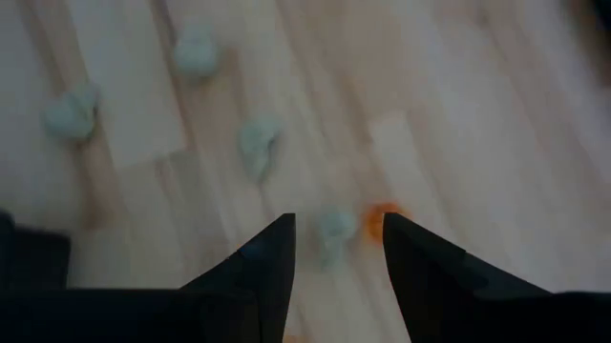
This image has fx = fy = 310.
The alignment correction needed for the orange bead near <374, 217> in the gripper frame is 0.024 m to the right and 0.025 m down.
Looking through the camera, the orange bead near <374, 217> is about 0.167 m away.
